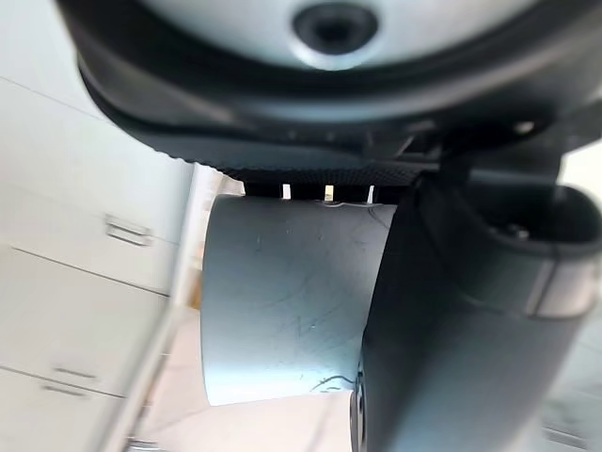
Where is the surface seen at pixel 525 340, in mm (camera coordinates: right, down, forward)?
(33, 16, 44)

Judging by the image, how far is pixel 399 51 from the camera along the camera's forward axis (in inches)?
1.56

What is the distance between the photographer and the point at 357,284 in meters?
0.09

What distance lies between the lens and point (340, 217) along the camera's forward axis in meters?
0.10

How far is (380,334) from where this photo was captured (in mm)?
67

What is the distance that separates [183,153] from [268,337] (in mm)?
55

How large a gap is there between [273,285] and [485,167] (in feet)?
0.21

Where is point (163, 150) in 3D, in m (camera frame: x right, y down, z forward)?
(-0.032, -0.019, 0.059)

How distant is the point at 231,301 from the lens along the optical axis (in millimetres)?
84

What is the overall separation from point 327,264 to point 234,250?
0.098 feet

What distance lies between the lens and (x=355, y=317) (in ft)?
0.28

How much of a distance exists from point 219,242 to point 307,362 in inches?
1.81

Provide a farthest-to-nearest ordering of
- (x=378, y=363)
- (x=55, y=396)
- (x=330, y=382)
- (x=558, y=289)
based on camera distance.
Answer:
(x=55, y=396)
(x=330, y=382)
(x=378, y=363)
(x=558, y=289)

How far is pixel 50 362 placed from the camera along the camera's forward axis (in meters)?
0.96

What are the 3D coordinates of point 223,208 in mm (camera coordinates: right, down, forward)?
(-31, -11, 96)

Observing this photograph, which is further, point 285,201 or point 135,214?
point 135,214

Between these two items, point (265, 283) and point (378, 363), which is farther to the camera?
point (265, 283)

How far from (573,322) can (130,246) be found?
128.2cm

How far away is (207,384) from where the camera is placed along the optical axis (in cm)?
8.5

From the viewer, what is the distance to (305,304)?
0.09 metres

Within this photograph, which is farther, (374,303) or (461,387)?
(374,303)

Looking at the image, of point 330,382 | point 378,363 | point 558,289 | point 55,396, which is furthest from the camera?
point 55,396
